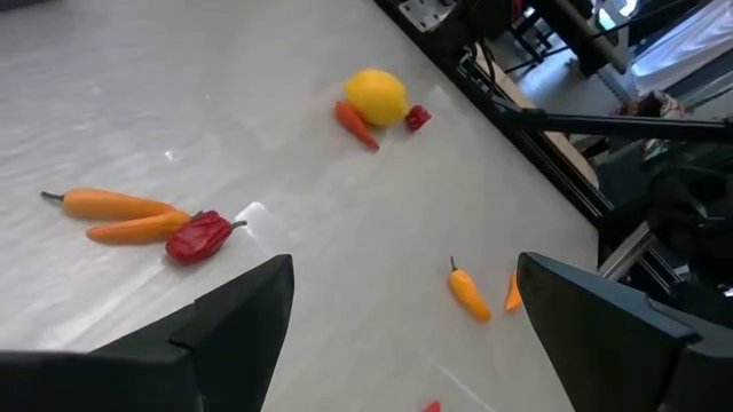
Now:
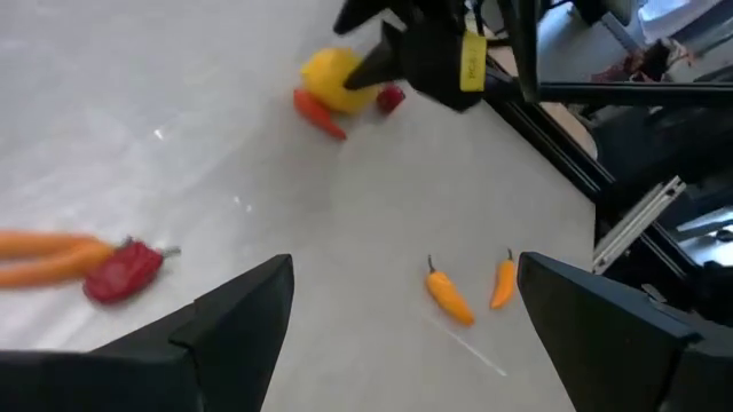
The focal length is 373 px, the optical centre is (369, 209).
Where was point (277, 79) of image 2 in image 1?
[321, 92]
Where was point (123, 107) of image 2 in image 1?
[197, 102]
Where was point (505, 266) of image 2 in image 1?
hidden
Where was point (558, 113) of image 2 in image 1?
[563, 145]
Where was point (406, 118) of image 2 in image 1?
[429, 136]
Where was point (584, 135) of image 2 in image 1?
[587, 167]
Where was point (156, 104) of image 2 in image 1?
[223, 103]
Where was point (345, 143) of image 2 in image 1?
[378, 152]
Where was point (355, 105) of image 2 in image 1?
[388, 120]
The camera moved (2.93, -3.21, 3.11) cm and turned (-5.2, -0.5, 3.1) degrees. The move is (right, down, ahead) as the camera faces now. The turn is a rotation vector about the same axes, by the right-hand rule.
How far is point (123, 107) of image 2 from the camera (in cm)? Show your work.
Match in image 1: (197, 102)
Lens distortion: small
Without the rotation = (197, 102) rotated by (5.2, 0.5, -3.1) degrees = (189, 75)
Disparity in x = 189 − 123 = 66 px
Pixels from centre = 189 − 369 = -180 px
Depth = (focal length × move right − pixels from centre × move ahead) ÷ disparity = (373 × 2.93 − (-180) × 3.11) ÷ 66 = (1092.89 − (-559.8)) ÷ 66 = 1652.69 ÷ 66 = 25.0 cm
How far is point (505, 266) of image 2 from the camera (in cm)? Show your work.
Match in image 1: hidden, so can't triangulate
Depth ≈ 35.5 cm
